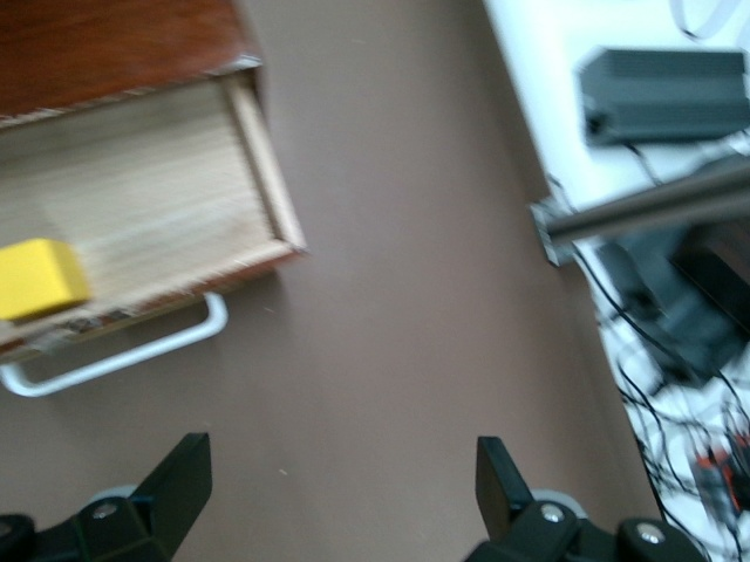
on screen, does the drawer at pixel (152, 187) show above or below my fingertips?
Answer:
above
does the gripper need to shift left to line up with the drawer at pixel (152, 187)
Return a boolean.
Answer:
true
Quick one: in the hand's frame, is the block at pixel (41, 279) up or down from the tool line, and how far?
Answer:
up by 43 millimetres
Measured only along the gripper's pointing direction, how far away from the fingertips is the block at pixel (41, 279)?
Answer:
170 millimetres
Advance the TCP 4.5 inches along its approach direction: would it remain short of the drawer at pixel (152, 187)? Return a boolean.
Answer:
true
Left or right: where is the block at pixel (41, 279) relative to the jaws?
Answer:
left
